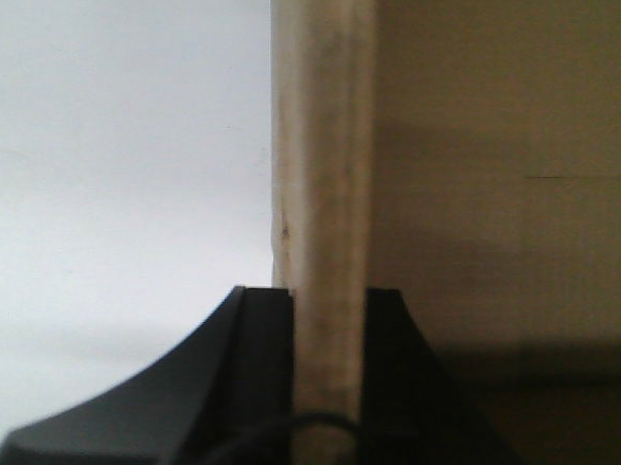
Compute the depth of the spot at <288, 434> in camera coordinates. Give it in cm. 7.6 centimeters
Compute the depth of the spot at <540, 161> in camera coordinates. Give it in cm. 31.6 centimeters
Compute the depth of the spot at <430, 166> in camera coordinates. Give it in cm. 30.7 centimeters
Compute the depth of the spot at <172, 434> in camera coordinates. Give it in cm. 6.2 centimeters
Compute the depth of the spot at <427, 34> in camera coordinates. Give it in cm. 29.8 centimeters
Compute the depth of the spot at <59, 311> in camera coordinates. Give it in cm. 36.7 centimeters
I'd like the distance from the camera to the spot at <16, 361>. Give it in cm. 36.4 centimeters
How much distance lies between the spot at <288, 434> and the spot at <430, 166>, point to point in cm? 25.1 centimeters
